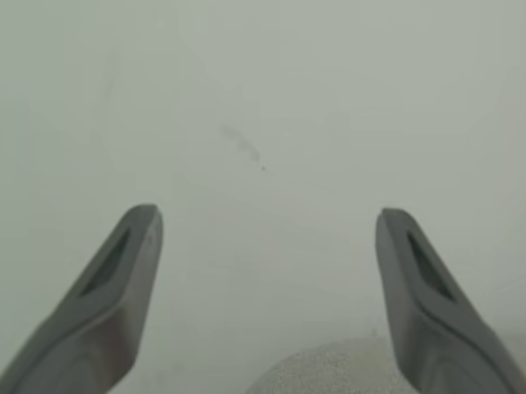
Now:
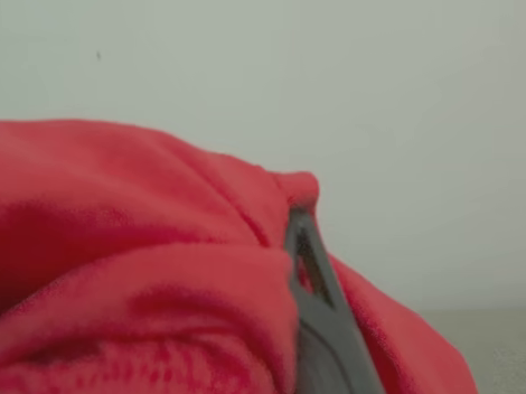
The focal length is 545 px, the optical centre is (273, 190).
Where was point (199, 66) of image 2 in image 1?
out of view
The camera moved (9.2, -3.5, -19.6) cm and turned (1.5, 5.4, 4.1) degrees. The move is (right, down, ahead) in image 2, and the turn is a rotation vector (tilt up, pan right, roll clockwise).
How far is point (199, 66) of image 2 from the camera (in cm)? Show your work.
Same point in image 1: out of view, so can't triangulate
Depth ~ 60.8 cm
